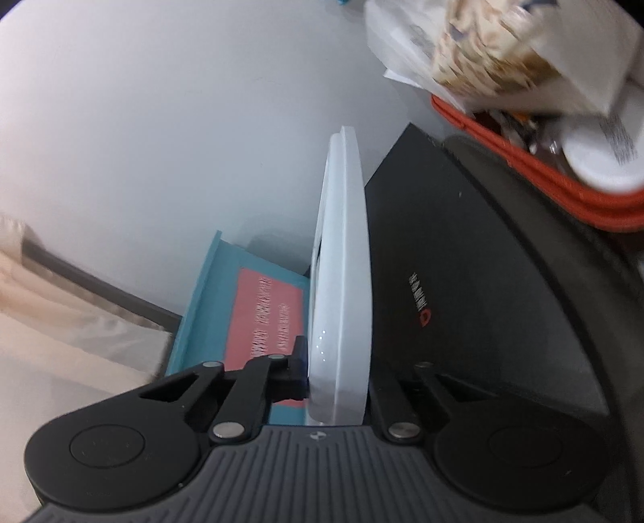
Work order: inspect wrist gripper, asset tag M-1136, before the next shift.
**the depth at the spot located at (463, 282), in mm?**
178 millimetres

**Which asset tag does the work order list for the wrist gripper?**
The work order lists asset tag M-1136.

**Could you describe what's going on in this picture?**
A black gripper reaches in from the bottom, with a glossy white object standing upright between its fingers. Behind it are a teal item with a pink panel and a large black surface, next to a pale wall with cream fabric on the left. At the upper right, a reddish-orange container holds various things, with a clear plastic bag above it.

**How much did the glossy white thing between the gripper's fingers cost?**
I can't tell its price from a photo.

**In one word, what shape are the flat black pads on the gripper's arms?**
Round

